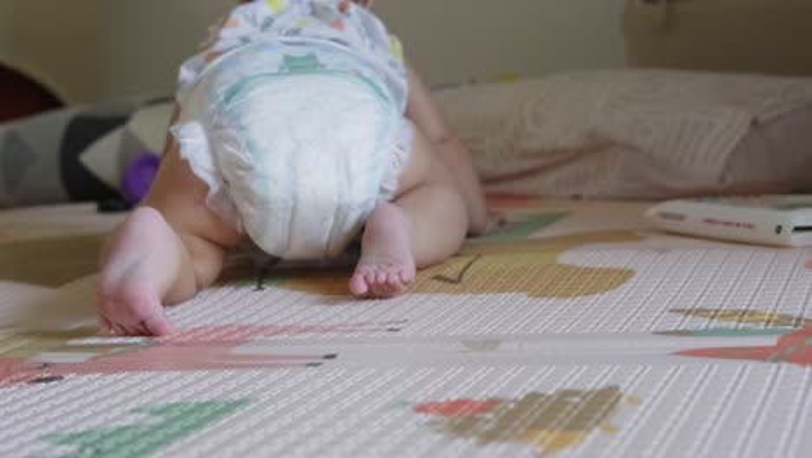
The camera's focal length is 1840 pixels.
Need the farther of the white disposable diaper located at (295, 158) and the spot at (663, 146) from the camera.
The spot at (663, 146)
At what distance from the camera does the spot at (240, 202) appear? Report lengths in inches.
About 58.5 in
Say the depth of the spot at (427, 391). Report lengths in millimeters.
About 1157 mm
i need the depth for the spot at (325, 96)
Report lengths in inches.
About 59.7 in
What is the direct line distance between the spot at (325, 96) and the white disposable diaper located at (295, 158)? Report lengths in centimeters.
About 7.1 cm
